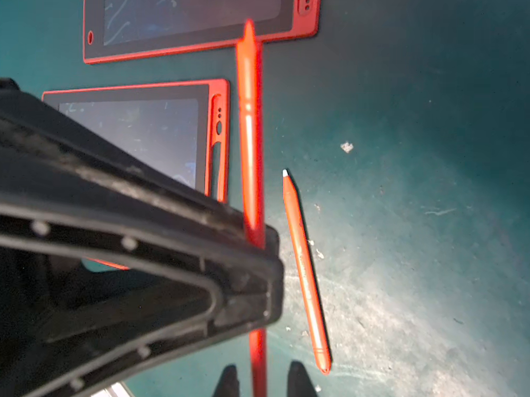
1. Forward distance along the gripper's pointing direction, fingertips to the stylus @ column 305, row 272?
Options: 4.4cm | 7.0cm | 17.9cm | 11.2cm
11.2cm
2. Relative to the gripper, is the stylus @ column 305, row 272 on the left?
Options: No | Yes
No
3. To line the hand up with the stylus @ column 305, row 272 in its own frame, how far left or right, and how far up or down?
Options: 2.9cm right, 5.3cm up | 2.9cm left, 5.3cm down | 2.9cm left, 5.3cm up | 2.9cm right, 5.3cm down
2.9cm right, 5.3cm down
